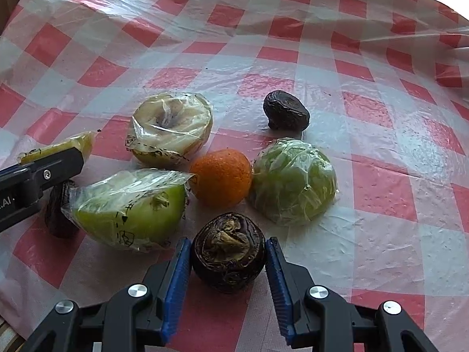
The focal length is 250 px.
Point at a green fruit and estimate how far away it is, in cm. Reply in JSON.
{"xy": [295, 179], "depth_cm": 13.4}
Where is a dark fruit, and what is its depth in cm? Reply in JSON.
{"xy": [227, 250], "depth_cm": 11.0}
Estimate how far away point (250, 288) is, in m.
0.126
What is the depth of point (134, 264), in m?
0.135
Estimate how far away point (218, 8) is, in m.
0.382
